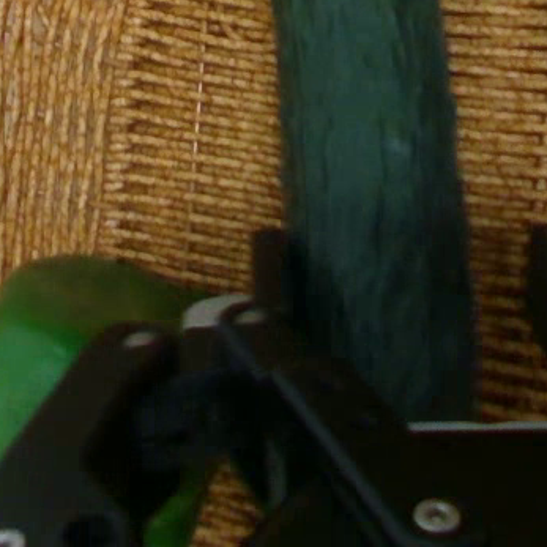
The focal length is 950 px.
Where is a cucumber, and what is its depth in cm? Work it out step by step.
Location: (379, 293)
Edges: (281, 109), (453, 100)
Size in the image = √((453 − 281)² + (109 − 100)²) = 172 px
True size ≈ 3.6 cm
Distance = focal length × true size ÷ size in the image = 950 × 3.6 ÷ 172 = 19.9 cm
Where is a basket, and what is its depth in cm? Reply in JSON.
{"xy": [37, 74], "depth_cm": 26.9}
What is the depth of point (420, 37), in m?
0.197
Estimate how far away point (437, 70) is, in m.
0.199
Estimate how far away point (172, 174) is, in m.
0.263
